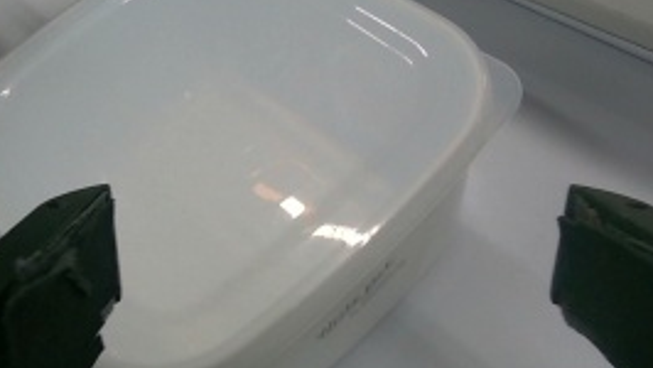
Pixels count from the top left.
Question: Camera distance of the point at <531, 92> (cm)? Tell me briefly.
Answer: From the lens, the point at <531, 92> is about 19.4cm away.

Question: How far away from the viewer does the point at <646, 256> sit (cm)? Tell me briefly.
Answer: Relative to the camera, the point at <646, 256> sits at a depth of 7.4cm.

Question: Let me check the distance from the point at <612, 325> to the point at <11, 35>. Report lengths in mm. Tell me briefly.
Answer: A string stretched from the point at <612, 325> to the point at <11, 35> would measure 295mm.

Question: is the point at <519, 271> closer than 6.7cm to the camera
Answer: No

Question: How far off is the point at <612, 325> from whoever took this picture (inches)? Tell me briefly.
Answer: Looking through the camera, the point at <612, 325> is about 3.2in away.

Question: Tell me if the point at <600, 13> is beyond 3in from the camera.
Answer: Yes

